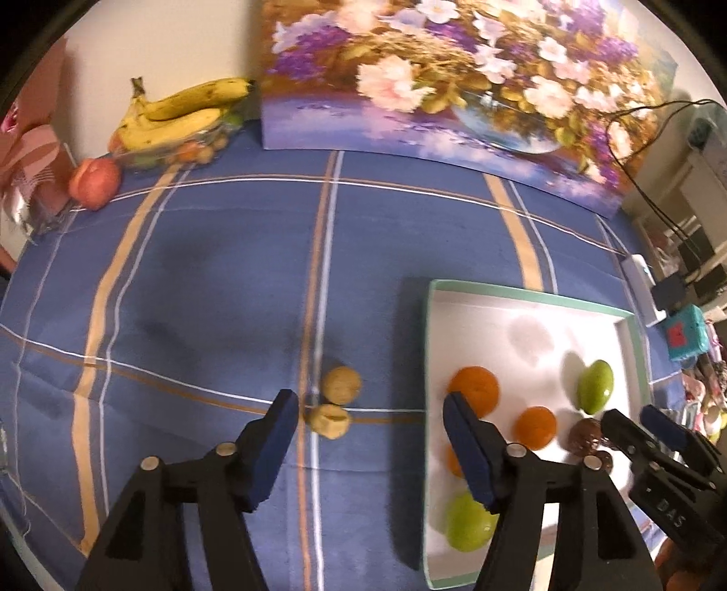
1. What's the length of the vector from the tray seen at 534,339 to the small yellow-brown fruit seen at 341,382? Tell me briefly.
approx 18.0 centimetres
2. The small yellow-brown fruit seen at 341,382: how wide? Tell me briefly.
Maybe 2.6 centimetres.
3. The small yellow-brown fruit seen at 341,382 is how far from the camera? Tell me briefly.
Roughly 17.5 centimetres.
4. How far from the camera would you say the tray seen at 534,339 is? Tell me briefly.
Maybe 22.6 centimetres.
